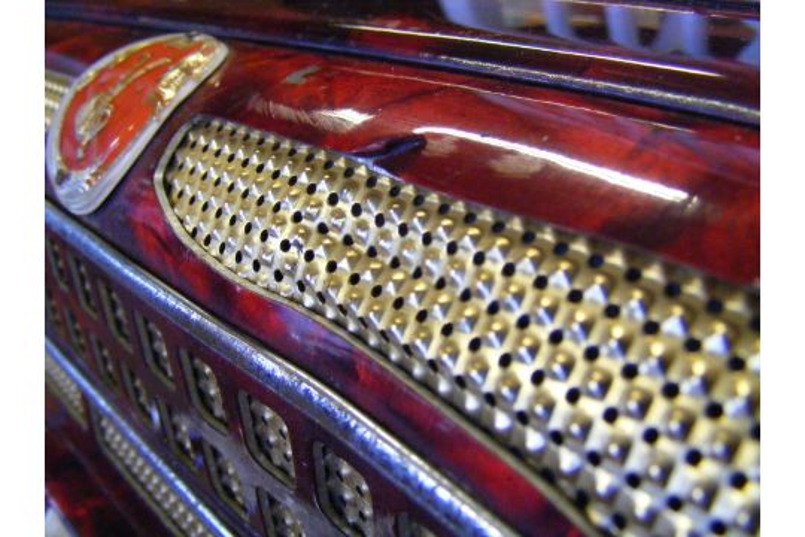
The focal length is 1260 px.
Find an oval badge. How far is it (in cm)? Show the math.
Pixel: (121, 112)
Endpoints: (54, 188), (194, 35)
Size in pixels = sqrt((194 - 54)^2 + (188 - 35)^2) = 207 px
Actual size: about 4.2 cm
Distance from the camera = focal length * actual size / size in pixels = 1260 * 4.2 / 207 = 25.6 cm
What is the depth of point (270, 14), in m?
0.251
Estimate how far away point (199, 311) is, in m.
0.222
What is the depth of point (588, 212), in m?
0.177
